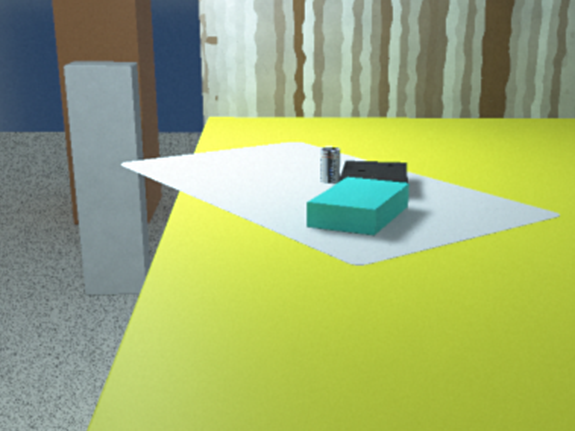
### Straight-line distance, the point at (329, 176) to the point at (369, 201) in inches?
8.8

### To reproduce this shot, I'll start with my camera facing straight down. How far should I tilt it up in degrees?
74

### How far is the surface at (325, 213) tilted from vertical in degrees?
1

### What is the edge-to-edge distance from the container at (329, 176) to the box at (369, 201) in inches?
3.7

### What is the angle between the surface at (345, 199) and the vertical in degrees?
88

